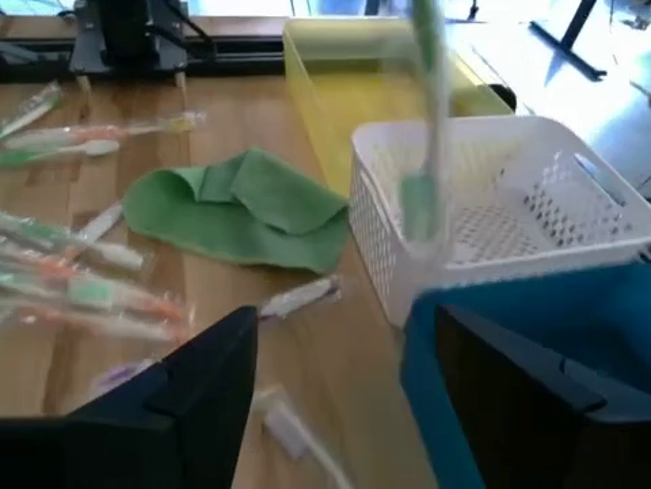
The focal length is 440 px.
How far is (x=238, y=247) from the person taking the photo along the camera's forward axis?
349mm

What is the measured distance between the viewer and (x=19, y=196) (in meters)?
0.361

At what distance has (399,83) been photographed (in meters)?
0.561

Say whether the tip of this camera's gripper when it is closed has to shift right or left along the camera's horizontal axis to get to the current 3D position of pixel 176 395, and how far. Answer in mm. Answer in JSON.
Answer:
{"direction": "left", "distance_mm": 29}

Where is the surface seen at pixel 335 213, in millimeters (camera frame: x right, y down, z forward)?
(9, -26, 382)

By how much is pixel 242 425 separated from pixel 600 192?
1.157ft

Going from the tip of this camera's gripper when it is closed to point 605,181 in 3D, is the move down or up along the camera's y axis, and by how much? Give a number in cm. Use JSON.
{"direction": "up", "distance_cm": 6.7}

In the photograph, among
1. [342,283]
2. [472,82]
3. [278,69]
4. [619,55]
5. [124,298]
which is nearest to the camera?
[124,298]

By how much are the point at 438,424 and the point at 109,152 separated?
368 millimetres

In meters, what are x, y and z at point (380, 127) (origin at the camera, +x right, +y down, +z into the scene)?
(0.042, -0.091, 0.343)

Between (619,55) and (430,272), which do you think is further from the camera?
(619,55)

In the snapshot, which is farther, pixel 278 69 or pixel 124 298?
pixel 278 69

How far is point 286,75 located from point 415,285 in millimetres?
365

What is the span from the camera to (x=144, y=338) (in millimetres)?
286

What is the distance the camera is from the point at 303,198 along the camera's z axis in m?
0.386

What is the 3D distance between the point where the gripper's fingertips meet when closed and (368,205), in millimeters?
214

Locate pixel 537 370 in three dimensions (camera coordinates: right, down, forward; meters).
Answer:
(0.034, 0.020, 0.071)

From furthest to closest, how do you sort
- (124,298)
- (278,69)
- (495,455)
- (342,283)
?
(278,69)
(342,283)
(124,298)
(495,455)

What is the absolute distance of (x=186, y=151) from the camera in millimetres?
428

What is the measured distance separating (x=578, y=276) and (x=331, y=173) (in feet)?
0.681

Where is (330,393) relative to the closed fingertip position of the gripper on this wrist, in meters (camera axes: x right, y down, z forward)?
(-0.004, 0.076, 0.172)

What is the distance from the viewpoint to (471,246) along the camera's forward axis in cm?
37.9

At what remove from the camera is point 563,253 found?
0.271 meters

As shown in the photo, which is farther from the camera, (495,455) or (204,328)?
(204,328)

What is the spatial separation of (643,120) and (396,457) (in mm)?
2718

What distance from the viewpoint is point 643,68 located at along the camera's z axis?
2753 millimetres

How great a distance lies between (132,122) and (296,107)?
177mm
